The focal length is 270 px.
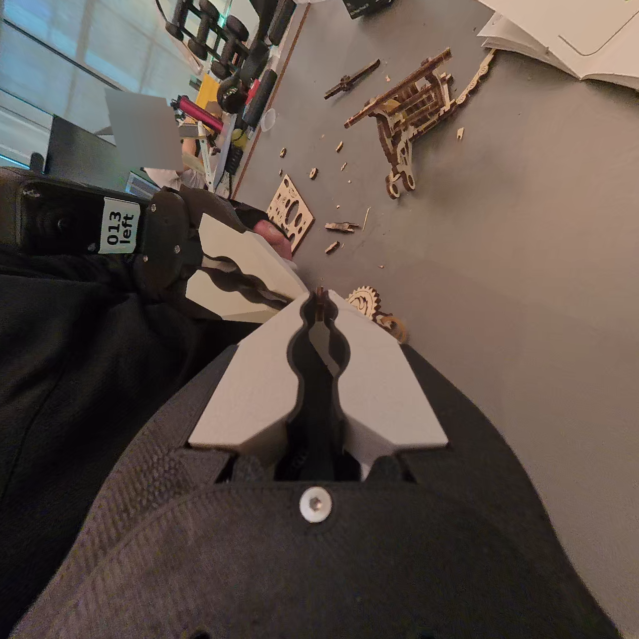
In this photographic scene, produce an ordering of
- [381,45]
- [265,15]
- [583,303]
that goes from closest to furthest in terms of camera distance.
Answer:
[583,303], [381,45], [265,15]

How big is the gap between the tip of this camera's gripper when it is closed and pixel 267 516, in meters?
0.116

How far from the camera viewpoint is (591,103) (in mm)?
123

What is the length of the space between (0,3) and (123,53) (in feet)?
3.675

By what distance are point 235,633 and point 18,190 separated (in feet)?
0.655

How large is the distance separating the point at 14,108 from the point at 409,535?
19.150 ft

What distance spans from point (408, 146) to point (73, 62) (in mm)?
5560

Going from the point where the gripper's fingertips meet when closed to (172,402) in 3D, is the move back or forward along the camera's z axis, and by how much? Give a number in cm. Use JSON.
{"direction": "back", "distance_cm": 7.9}

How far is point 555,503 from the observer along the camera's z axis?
100 millimetres

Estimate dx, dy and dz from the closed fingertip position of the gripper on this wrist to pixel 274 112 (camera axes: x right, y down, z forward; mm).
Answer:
(-97, -430, 423)

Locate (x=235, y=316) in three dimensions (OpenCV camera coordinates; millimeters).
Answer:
(-56, -2, 178)

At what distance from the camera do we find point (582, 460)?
0.319ft

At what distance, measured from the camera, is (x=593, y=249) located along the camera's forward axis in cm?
11.0

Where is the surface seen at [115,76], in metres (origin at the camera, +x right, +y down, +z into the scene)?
(-2.776, -3.306, 3.650)

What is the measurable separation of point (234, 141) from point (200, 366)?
752 millimetres

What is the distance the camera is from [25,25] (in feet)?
10.380

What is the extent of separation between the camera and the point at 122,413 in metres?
0.211

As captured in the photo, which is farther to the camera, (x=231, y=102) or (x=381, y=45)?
(x=231, y=102)

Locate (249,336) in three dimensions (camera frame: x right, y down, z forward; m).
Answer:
(-0.026, 0.006, 0.098)

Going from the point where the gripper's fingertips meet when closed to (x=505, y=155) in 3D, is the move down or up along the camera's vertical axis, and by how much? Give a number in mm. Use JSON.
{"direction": "up", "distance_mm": 76}

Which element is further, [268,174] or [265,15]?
[265,15]

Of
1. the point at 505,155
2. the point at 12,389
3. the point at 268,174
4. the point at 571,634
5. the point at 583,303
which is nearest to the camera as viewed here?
the point at 571,634

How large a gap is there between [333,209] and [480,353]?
212mm

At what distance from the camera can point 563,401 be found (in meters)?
0.105

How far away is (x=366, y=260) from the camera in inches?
8.76

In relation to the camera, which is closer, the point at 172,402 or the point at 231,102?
the point at 172,402

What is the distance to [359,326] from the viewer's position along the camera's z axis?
0.105 m
